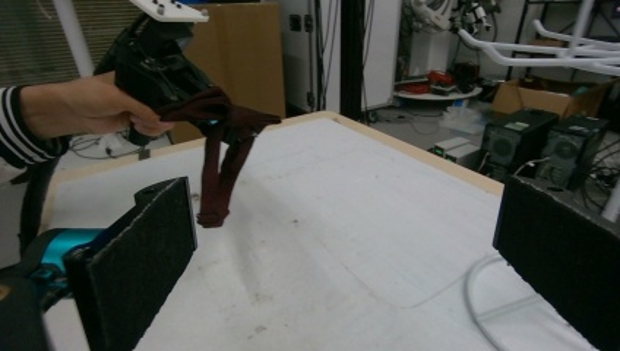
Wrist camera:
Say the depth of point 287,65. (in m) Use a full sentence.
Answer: The image puts point 287,65 at a depth of 2.54 m.
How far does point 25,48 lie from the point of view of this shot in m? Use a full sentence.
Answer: In this image, the depth of point 25,48 is roughly 2.37 m.
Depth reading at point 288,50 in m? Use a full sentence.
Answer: The z-distance from the camera to point 288,50 is 2.46 m.
